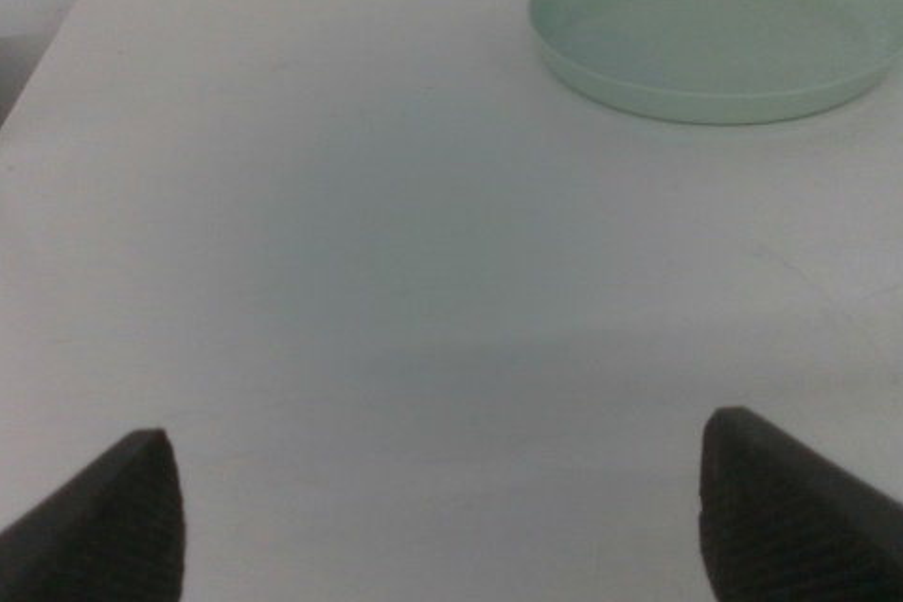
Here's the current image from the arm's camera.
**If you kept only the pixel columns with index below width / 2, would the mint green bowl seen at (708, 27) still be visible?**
no

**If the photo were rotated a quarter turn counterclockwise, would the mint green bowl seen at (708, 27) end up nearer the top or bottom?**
top

